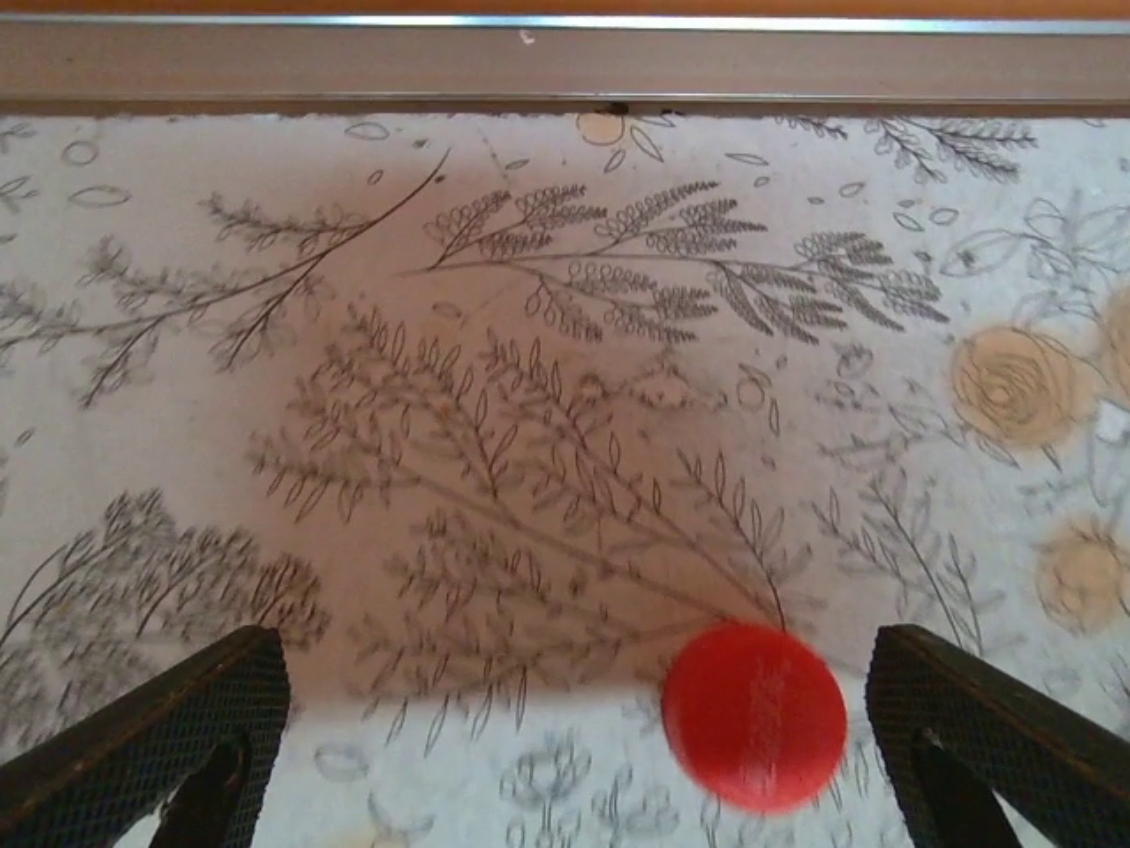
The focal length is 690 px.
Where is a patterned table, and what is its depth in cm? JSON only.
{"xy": [528, 354], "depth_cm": 13.8}
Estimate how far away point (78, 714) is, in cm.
11.7
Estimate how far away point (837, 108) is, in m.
0.157
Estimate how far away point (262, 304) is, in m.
0.137
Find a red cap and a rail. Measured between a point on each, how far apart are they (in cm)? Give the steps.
Red cap: pixel (758, 716), depth: about 11.4 cm
Rail: pixel (567, 60), depth: about 16.0 cm
Difference in the image plane: about 13.7 cm
Depth difference = 16.0 - 11.4 = 4.6 cm
Distance = sqrt(difference in the image plane^2 + depth difference^2) = sqrt(13.7^2 + 4.6^2) = 14.5 cm
